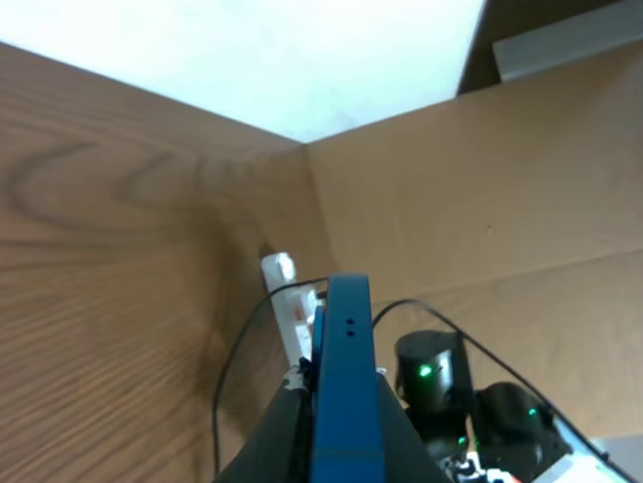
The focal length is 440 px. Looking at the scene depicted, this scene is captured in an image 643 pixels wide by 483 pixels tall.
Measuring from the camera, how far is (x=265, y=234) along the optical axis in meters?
0.677

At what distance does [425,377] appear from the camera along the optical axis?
1.334ft

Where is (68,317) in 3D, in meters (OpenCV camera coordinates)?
(-0.172, 0.052, 0.303)

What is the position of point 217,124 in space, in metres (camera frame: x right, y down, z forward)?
(-0.143, -0.162, 0.606)

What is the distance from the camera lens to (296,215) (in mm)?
849

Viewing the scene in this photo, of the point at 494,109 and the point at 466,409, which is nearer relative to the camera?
the point at 466,409

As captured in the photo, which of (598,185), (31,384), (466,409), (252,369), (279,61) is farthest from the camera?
(598,185)

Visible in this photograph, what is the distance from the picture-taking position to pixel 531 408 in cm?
39.8

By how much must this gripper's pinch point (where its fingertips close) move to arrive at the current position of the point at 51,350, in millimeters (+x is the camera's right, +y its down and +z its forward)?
(-176, 36, 190)

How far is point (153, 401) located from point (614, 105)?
0.955 meters

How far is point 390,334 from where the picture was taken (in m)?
1.031

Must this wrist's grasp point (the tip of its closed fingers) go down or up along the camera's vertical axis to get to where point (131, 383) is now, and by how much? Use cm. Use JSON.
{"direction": "down", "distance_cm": 7.6}

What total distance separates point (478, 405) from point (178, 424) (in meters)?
0.278

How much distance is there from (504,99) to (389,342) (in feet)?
1.961

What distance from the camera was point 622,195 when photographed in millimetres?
858

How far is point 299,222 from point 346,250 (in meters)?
0.211

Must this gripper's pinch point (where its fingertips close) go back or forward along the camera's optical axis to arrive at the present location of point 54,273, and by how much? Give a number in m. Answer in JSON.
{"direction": "forward", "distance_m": 0.205}

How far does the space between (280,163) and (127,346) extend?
54.2 centimetres

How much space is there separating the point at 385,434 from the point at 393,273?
3.142 feet

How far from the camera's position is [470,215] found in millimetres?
946

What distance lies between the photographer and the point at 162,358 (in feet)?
1.257

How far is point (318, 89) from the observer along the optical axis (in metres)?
0.609

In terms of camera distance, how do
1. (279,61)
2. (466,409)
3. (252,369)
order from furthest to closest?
(252,369) → (279,61) → (466,409)

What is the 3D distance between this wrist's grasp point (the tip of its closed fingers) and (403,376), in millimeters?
346

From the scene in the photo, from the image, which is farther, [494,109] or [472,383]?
[494,109]

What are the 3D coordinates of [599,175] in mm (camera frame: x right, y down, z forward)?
(571, -136, 864)

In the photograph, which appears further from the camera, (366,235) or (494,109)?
(366,235)
